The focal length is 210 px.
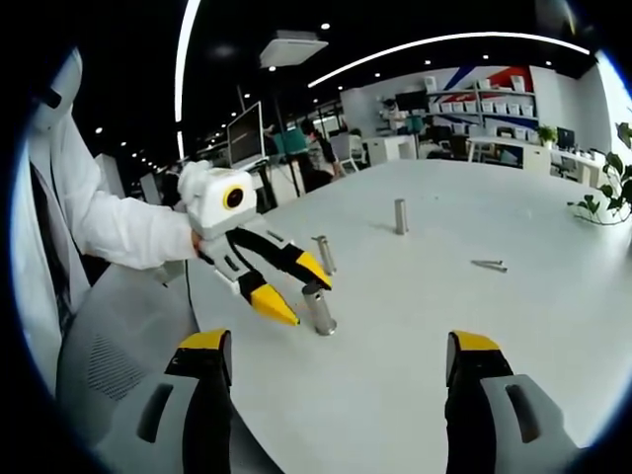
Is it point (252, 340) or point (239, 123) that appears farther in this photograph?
point (239, 123)

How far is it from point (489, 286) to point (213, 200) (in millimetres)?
335

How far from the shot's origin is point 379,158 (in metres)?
3.28

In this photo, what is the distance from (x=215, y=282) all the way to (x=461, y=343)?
417 mm

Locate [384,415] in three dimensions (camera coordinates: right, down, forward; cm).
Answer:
(4.7, 14.4, 12.8)

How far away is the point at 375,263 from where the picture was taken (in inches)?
12.70

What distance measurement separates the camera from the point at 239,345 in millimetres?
230

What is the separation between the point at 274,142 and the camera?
78.90 inches

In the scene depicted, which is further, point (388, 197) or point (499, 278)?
point (388, 197)

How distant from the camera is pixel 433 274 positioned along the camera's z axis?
0.874 feet

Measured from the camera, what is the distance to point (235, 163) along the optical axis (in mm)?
932

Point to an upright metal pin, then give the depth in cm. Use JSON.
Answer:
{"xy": [318, 309], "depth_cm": 20.6}

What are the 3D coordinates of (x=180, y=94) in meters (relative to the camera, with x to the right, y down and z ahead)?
(-2.892, -2.903, 2.560)

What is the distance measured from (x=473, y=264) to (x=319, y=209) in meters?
0.44

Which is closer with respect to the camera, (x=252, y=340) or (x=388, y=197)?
(x=252, y=340)

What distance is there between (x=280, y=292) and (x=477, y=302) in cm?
27.4

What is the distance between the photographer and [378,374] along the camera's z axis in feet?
0.55

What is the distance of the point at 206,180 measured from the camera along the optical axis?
18.0 centimetres
